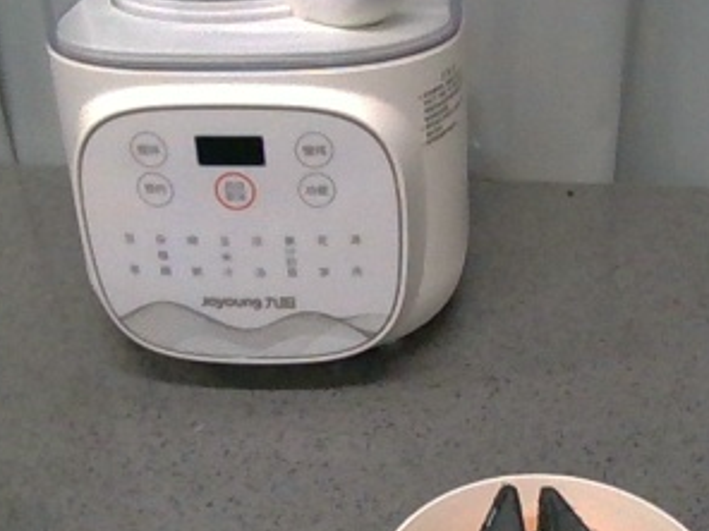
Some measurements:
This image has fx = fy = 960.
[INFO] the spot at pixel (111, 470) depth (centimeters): 44.0
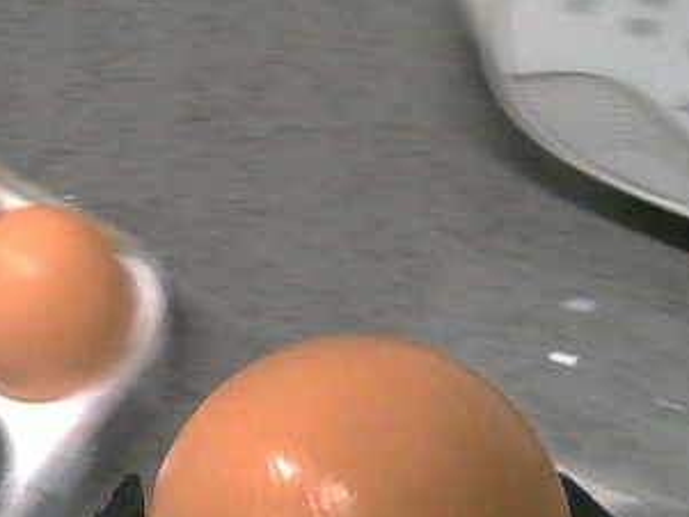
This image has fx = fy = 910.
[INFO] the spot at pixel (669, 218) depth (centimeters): 26.4
